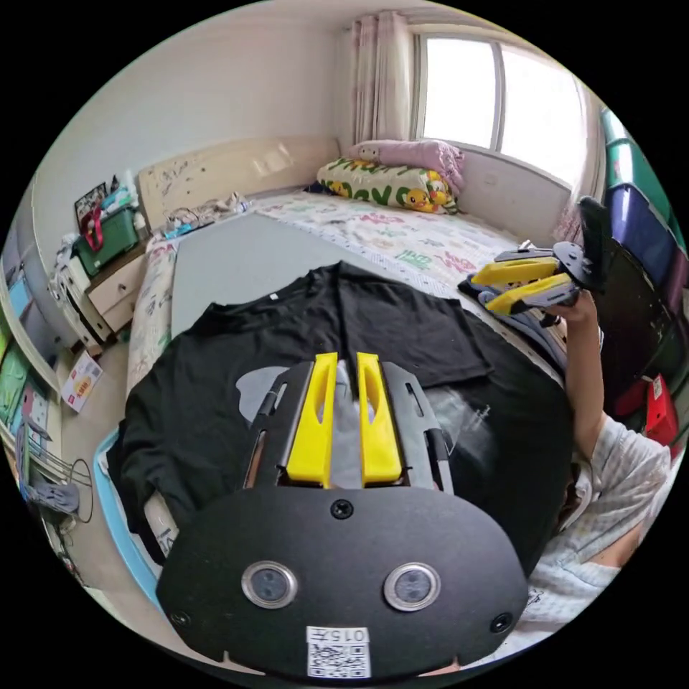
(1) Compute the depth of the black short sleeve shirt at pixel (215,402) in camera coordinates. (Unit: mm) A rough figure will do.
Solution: 351 millimeters.
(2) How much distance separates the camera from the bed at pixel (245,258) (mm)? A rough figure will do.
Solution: 788 millimeters.
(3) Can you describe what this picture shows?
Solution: A fisheye view of a bedroom where a person uses two black and yellow grippers near a black T-shirt spread out in front of a bed with a floral sheet and colorful pillows.
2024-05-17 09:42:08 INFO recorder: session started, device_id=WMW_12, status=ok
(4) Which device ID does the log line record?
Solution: The log line records the device ID WMW_12.
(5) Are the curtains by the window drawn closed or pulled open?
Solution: Pulled open
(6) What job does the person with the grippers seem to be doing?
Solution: Folding or laying out clothing
